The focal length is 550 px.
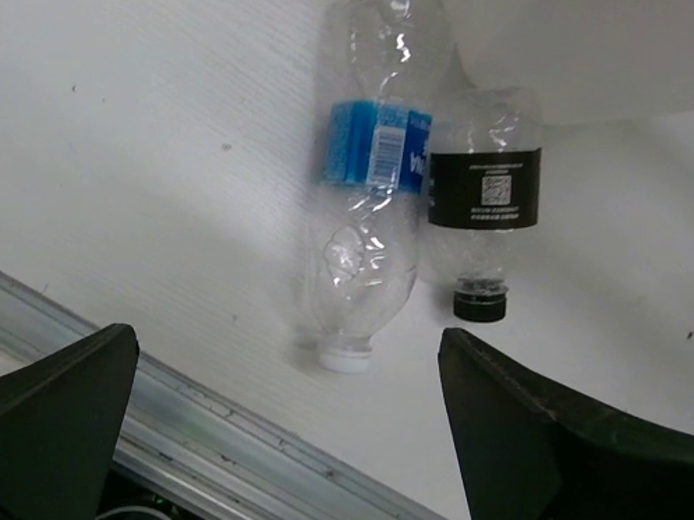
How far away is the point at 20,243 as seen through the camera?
304 millimetres

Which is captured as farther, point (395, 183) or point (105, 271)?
point (105, 271)

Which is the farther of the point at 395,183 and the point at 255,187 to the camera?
the point at 255,187

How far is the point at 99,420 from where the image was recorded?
0.396 ft

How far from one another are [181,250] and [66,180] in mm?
78

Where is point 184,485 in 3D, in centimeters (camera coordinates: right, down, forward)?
(-10.3, 14.4, 33.6)

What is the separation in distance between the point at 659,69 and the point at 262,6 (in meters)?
0.213

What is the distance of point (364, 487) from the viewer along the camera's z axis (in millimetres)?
364

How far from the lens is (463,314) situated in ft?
1.120

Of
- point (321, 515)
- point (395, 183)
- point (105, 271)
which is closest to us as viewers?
point (395, 183)

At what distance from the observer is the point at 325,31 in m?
0.336

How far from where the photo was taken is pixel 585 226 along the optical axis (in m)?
0.385

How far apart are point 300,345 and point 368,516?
0.129 meters

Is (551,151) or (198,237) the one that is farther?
(551,151)

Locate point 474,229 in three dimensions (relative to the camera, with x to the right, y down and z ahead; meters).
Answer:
(0.071, -0.017, 0.312)

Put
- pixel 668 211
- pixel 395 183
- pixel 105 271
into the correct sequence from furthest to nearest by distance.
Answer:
1. pixel 668 211
2. pixel 105 271
3. pixel 395 183

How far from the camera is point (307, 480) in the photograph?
357 millimetres

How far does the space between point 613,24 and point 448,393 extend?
0.568ft

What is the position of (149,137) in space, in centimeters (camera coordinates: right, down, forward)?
(-11.6, -7.2, 31.7)

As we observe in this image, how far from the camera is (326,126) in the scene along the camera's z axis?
1.116 ft

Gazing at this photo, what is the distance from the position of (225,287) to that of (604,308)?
10.28 inches

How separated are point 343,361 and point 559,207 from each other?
0.187 m

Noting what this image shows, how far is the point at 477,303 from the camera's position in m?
0.336
